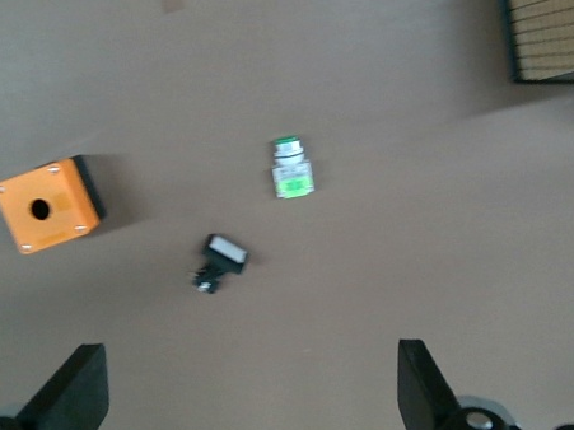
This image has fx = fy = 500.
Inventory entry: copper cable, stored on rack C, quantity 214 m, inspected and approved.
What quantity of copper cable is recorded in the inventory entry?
214 m

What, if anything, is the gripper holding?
Nothing

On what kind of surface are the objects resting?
A plain greyish-brown surface

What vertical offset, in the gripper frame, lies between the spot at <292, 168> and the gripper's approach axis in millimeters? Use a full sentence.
To line the gripper up with the spot at <292, 168> in its own frame, it must move 28 millimeters up.

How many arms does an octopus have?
Eight

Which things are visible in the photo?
An orange box with a dark round centre, a small clear and green item, a small black item with a pale top, part of a dark-framed item with a tan lined interior, and two dark gripper fingers are visible.

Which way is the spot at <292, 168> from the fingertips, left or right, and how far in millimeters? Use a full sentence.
The lateral offset of the spot at <292, 168> from the gripper fingertips is 16 millimeters to the right.

